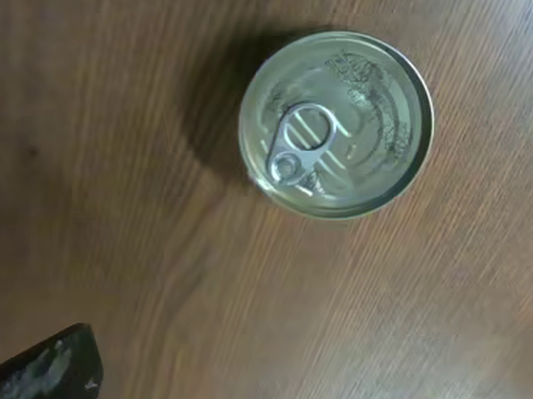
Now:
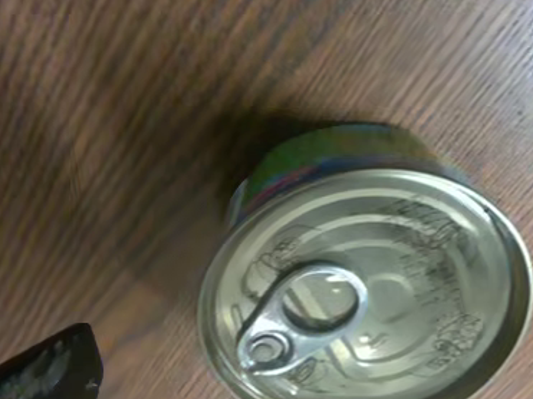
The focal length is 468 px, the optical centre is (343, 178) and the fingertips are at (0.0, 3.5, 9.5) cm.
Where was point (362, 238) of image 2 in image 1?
[321, 83]
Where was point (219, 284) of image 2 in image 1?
[248, 130]
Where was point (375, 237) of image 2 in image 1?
[328, 81]
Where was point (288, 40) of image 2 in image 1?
out of view
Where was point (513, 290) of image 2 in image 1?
[420, 100]
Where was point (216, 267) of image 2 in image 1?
[243, 119]
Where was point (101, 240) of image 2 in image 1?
[178, 142]
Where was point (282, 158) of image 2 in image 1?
[269, 54]
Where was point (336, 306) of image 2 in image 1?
[319, 130]
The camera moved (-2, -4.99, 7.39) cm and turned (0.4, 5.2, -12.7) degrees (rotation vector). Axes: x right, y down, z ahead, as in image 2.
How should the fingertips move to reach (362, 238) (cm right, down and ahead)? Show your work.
In image 1: (321, 83)
Lens distortion: small
With the camera's turn undone = (321, 83) rotated by (-0.4, -5.2, 12.7) degrees = (300, 79)
Parallax in y = 79 − 238 = -159 px
Pixels from centre = 79 − 178 = -99 px
Depth = (focal length × move down − pixels from centre × move ahead) ÷ parallax = (468 × (-4.99) − (-99) × 7.39) ÷ (-159) = (-2335.32 − (-731.61)) ÷ (-159) = -1603.71 ÷ (-159) = 10.1 cm
Right of the camera = (x − centre x) × depth ÷ focal length = (362 − 343) × 10.1 ÷ 468 = 0.4 cm
Down from the camera = (y − centre y) × depth ÷ focal length = (238 − 178) × 10.1 ÷ 468 = 1.3 cm
Offset = (right, down, depth) − fingertips = (0.4, 1.3, 10.1) − (0.0, 3.5, 9.5) = (0.4, -2.2, 0.6) cm
Between the fingers? maybe
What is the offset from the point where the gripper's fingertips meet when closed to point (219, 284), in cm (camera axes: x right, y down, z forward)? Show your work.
In image 1: (248, 130)
Lens distortion: small
With the camera's turn undone = (248, 130) rotated by (-0.4, -5.2, 12.7) degrees = (216, 107)
Parallax in y = 107 − 284 = -177 px
Pixels from centre = 107 − 178 = -71 px
Depth = (focal length × move down − pixels from centre × move ahead) ÷ parallax = (468 × (-4.99) − (-71) × 7.39) ÷ (-177) = (-2335.32 − (-524.69)) ÷ (-177) = -1810.63 ÷ (-177) = 10.2 cm
Right of the camera = (x − centre x) × depth ÷ focal length = (219 − 343) × 10.2 ÷ 468 = -2.7 cm
Down from the camera = (y − centre y) × depth ÷ focal length = (284 − 178) × 10.2 ÷ 468 = 2.3 cm
Offset = (right, down, depth) − fingertips = (-2.7, 2.3, 10.2) − (0.0, 3.5, 9.5) = (-2.7, -1.2, 0.7) cm
Between the fingers? maybe
